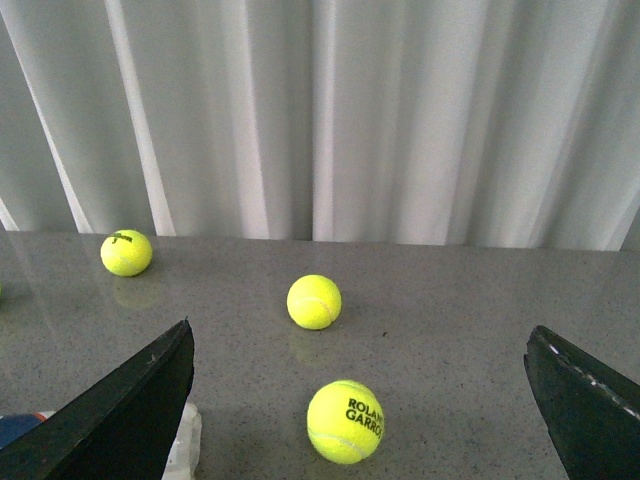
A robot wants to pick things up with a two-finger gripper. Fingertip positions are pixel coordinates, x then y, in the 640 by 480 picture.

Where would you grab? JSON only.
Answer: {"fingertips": [[97, 260], [154, 244]]}

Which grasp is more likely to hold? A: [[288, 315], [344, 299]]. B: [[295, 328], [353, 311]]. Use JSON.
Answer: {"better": "A", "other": "slips"}

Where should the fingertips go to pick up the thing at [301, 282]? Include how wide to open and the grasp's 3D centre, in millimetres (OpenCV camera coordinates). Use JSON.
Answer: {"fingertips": [[280, 311], [347, 298]], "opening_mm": 88, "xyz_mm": [-7, 75, 503]}

